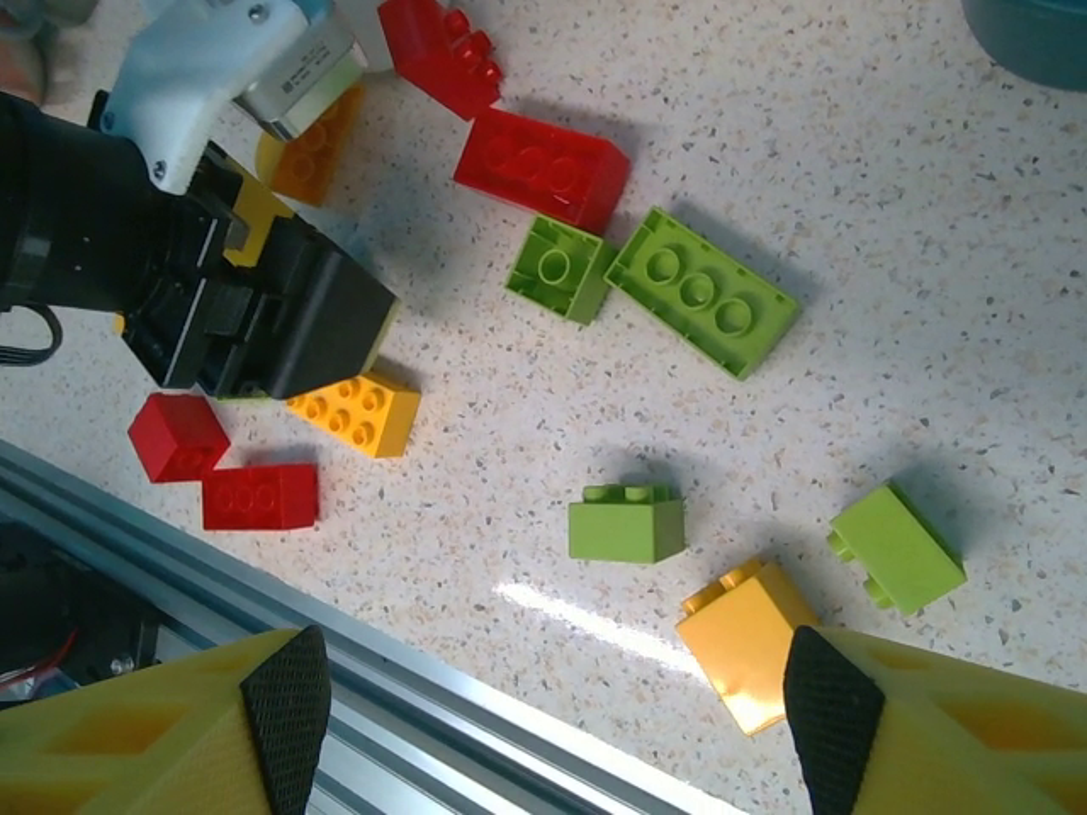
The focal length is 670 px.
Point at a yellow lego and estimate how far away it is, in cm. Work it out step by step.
Position in the image: (741, 620)
Edges: (707, 677), (809, 610)
Span in pixels = √((809 - 707)² + (677 - 610)²) = 122 px
Real span ≈ 3.9 cm
Depth = focal length × real span / span in pixels = 670 × 3.9 / 122 = 21.4 cm
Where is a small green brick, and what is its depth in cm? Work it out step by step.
Position in the image: (880, 530)
Edges: (869, 574), (928, 527)
Span in pixels = √((928 - 869)² + (574 - 527)²) = 75 px
Real span ≈ 2.0 cm
Depth = focal length × real span / span in pixels = 670 × 2.0 / 75 = 17.9 cm
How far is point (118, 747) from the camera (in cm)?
7.0
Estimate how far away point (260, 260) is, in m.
0.23
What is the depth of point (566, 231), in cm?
24.7
